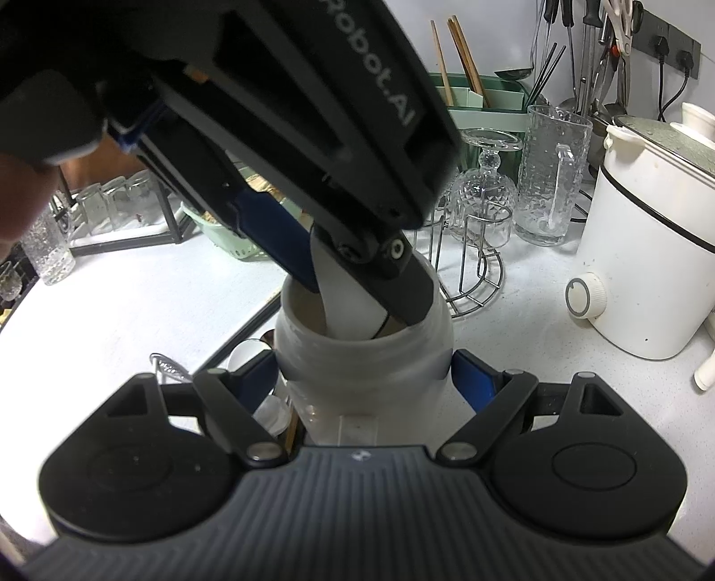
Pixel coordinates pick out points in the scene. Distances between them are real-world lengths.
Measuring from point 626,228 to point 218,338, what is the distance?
35.2cm

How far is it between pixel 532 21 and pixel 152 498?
0.578m

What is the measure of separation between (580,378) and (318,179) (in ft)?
0.277

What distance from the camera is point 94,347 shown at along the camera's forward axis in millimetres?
263

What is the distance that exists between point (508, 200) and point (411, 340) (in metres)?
0.228

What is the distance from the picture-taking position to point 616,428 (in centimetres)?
5.0

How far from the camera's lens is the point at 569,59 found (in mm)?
329

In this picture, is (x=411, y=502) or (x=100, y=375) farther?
(x=100, y=375)

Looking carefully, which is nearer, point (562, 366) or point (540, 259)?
point (562, 366)

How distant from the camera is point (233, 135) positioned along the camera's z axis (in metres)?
0.053

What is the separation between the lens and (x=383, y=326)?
12.2 centimetres

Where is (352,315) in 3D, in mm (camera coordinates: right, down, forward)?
(-3, 15, 118)

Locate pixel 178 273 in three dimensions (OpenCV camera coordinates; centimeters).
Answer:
(-21.9, -0.2, 35.2)

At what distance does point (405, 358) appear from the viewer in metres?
0.114

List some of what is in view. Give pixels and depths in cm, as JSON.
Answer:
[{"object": "white jar", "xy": [362, 357], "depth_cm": 11.2}]

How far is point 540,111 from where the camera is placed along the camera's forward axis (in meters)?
0.300

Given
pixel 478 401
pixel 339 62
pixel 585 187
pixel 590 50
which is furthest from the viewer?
pixel 585 187

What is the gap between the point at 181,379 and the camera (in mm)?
238
